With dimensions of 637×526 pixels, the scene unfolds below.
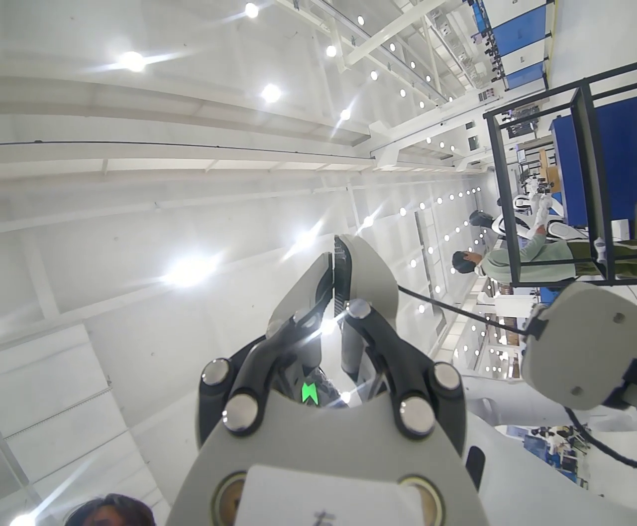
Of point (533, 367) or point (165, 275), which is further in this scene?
point (165, 275)

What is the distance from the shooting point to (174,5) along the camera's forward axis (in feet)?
9.412

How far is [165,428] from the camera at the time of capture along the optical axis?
12.581 feet

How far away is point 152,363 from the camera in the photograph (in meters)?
3.814

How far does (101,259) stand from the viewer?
348.7cm

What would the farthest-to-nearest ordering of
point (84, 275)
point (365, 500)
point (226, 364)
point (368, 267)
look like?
1. point (84, 275)
2. point (368, 267)
3. point (226, 364)
4. point (365, 500)

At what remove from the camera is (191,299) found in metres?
4.103

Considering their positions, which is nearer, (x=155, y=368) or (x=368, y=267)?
(x=368, y=267)

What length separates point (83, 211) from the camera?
10.969 ft

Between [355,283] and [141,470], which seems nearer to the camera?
[355,283]

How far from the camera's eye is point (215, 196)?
4325mm

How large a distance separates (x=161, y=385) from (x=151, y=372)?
0.980ft

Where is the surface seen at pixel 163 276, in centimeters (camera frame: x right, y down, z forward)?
(-284.6, 40.4, 395.1)

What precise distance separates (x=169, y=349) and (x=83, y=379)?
1.318 meters

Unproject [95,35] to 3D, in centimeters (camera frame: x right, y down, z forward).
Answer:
(-292.0, -271.1, 247.6)

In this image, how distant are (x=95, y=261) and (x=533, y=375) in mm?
5038

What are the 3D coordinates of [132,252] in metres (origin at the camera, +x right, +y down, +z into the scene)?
(-3.248, -0.001, 3.717)

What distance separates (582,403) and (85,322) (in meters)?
5.179

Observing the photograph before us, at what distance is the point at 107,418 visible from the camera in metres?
3.441

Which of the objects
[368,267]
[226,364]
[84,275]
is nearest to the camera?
[226,364]

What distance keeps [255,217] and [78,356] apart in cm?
364.8

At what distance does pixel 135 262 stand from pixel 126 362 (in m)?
1.656

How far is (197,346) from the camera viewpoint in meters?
4.138
